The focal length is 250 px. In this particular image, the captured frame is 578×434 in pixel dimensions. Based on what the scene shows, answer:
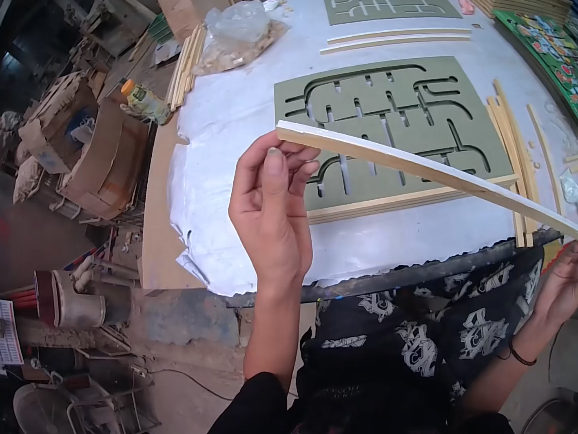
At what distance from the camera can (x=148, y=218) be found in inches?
20.20

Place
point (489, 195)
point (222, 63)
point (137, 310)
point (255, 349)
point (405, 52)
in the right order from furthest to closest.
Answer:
point (137, 310) > point (222, 63) > point (405, 52) > point (255, 349) > point (489, 195)

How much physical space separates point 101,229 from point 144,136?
0.92 meters

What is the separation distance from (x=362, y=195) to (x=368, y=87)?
0.740 ft

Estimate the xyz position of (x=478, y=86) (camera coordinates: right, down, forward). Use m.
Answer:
(0.385, -0.268, 0.355)

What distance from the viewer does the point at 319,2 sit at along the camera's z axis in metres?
0.56

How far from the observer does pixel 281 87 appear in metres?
0.46

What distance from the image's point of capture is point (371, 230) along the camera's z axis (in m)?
0.38

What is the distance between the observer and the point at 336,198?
14.75 inches

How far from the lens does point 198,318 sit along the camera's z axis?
1.14 meters

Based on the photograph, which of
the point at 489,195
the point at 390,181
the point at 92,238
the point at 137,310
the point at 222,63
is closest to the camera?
the point at 489,195

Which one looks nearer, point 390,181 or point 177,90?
point 390,181

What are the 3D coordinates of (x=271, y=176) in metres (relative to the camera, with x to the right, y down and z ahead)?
(-0.014, -0.032, 0.198)

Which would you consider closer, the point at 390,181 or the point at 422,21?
the point at 390,181

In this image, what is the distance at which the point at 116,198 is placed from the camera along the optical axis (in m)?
0.98

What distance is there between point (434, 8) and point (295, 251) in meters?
0.77

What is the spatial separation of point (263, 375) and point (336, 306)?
20.7 cm

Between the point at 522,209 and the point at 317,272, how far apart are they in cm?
30.3

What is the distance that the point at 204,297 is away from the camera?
115.1 centimetres

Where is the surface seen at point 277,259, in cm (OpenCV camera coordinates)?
(-1.0, 3.6, 21.4)

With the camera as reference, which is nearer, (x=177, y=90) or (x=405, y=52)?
(x=405, y=52)

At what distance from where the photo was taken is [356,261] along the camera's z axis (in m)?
0.37

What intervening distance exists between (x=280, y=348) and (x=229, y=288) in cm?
16.8
